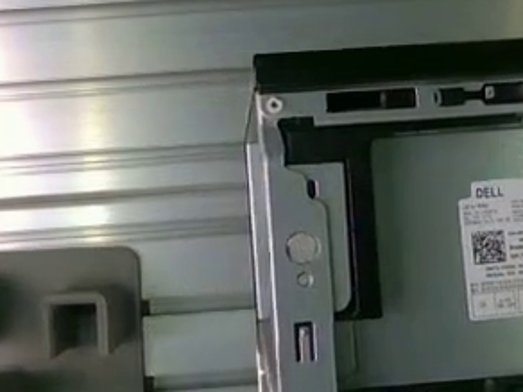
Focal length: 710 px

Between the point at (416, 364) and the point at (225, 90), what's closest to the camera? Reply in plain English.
Depth-wise, of the point at (416, 364) and the point at (225, 90), the nearer is the point at (416, 364).
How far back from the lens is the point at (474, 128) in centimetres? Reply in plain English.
In this image, the depth of the point at (474, 128) is roughly 22 cm.
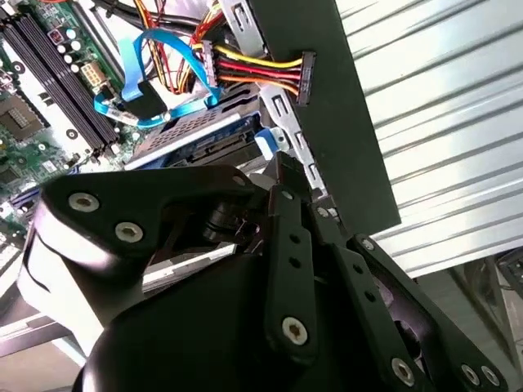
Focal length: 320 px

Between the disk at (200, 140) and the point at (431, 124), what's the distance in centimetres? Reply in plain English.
The disk at (200, 140) and the point at (431, 124) sit about 28 cm from each other.
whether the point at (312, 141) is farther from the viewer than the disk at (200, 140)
no
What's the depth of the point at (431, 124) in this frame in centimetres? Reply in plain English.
The distance from the camera to the point at (431, 124) is 36 cm.
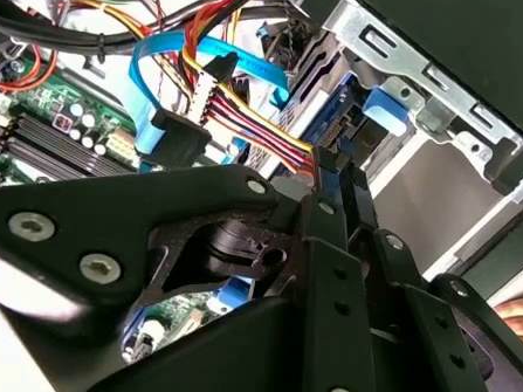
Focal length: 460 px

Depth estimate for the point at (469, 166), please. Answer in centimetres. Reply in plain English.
The point at (469, 166) has a depth from the camera of 23 cm.
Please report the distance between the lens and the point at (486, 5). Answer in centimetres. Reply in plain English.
In camera coordinates, the point at (486, 5) has a depth of 13 cm.
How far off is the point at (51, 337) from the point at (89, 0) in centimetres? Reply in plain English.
In the real scene, the point at (89, 0) and the point at (51, 337) are separated by 23 cm, point to point.
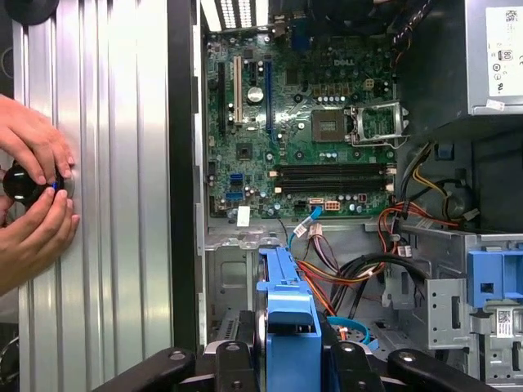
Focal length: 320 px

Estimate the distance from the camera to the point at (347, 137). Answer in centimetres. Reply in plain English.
The depth of the point at (347, 137) is 42 cm.
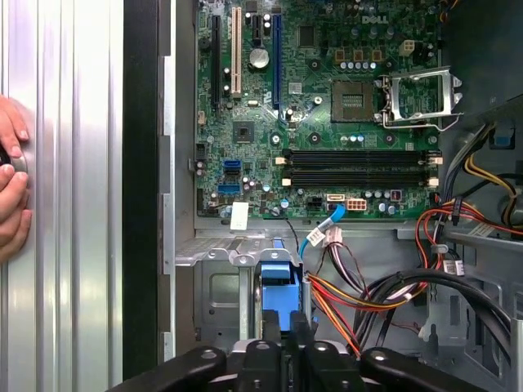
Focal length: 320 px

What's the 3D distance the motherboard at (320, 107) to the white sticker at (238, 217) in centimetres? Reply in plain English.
The actual distance between the motherboard at (320, 107) and the white sticker at (238, 217) is close to 14 cm.
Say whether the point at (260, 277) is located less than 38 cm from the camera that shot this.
yes
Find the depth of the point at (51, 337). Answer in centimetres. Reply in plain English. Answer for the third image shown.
The scene depth at the point at (51, 337) is 7 cm.
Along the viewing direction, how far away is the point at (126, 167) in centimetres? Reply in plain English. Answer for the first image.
The point at (126, 167) sits 37 cm from the camera.
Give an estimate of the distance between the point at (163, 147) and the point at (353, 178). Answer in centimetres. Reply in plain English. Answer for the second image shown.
The distance of the point at (163, 147) from the point at (353, 178) is about 12 cm.
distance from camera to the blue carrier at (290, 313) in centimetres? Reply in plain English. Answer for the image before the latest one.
Measured from the camera, the blue carrier at (290, 313) is 12 cm away.
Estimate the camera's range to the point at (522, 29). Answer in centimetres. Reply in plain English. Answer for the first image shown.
By my estimate, the point at (522, 29) is 38 cm from the camera.
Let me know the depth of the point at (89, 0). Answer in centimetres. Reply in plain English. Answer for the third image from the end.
The distance between the lens and the point at (89, 0) is 25 cm.
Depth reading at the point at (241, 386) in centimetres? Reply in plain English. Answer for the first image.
The distance between the camera and the point at (241, 386) comes out to 37 cm.
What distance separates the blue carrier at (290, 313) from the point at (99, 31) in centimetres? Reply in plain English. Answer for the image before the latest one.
The direct distance between the blue carrier at (290, 313) and the point at (99, 31) works out to 49 cm.
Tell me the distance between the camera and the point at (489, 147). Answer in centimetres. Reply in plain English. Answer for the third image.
The point at (489, 147) appears at a camera distance of 17 cm.
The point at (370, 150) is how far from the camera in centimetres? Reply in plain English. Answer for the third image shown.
Seen from the camera, the point at (370, 150) lies at a depth of 18 cm.
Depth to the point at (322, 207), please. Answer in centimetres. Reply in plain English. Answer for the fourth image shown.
The range from the camera to the point at (322, 207) is 41 cm.
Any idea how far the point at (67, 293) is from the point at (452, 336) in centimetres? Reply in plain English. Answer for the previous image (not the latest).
The segment joining the point at (67, 293) and the point at (452, 336) has a length of 47 cm.
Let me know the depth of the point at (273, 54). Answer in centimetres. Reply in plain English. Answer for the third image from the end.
By my estimate, the point at (273, 54) is 28 cm from the camera.
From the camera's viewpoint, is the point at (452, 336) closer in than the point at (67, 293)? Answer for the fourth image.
yes
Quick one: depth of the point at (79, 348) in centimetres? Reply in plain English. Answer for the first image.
From the lens, the point at (79, 348) is about 36 cm away.
